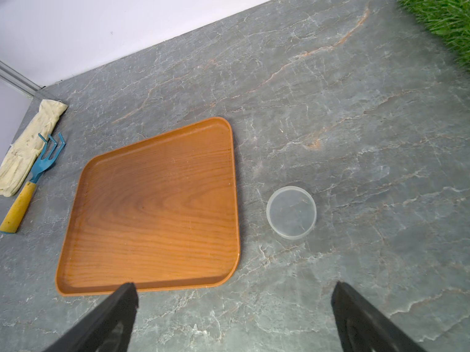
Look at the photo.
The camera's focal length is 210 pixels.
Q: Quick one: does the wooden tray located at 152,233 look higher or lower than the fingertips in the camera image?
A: In the camera image, the wooden tray located at 152,233 appears higher than the fingertips.
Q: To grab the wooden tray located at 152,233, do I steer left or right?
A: The wooden tray located at 152,233? left.
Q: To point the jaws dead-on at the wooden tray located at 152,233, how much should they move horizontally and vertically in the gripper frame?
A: The gripper should go 118 millimetres left and 110 millimetres down.
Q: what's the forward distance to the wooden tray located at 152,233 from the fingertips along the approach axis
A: It's 170 millimetres.
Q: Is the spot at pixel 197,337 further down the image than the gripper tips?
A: Yes.
